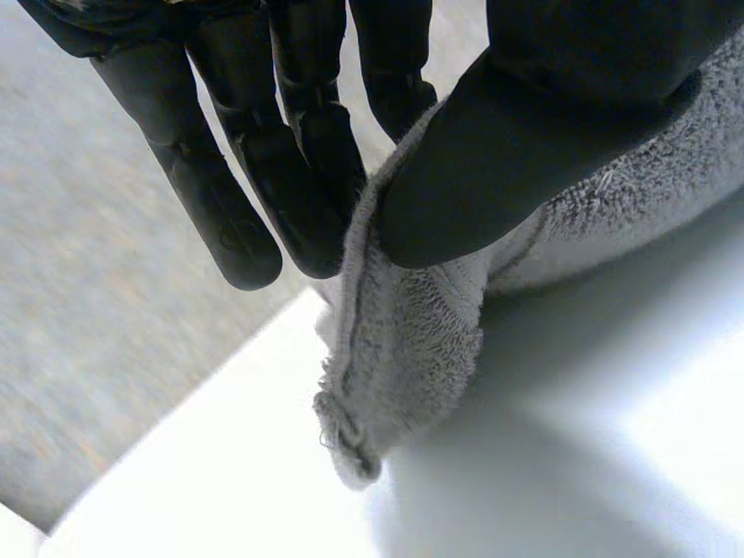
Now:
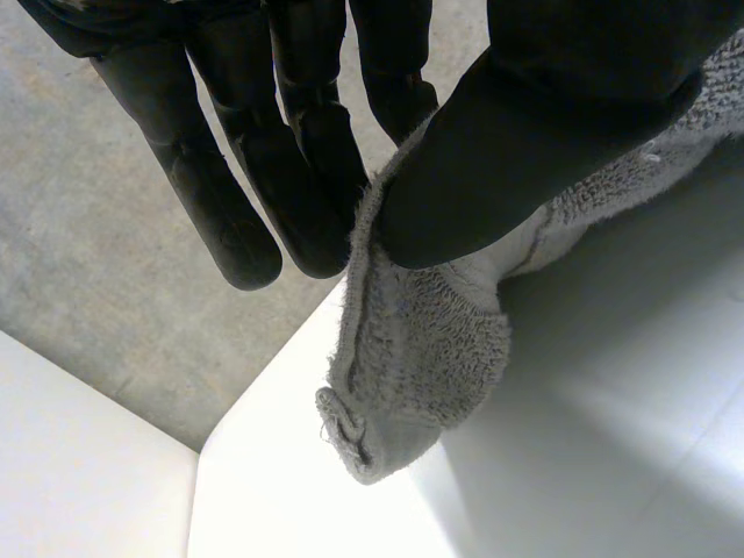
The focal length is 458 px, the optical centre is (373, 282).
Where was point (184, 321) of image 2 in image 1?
[58, 368]
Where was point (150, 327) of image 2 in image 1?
[13, 371]
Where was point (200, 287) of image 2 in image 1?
[86, 329]
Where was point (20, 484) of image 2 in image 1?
out of view
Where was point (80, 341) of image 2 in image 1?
out of view
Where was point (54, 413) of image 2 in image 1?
out of view
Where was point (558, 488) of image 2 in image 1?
out of view
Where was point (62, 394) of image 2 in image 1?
out of view
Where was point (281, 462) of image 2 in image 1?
out of view
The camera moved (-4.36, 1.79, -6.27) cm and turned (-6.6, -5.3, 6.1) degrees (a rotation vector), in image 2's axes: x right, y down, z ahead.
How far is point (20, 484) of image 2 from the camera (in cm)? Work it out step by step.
In image 1: out of view, so can't triangulate
Depth by eye ≈ 39.5 cm
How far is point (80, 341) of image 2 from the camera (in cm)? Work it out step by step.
In image 1: out of view, so can't triangulate
Depth by eye ≈ 59.3 cm
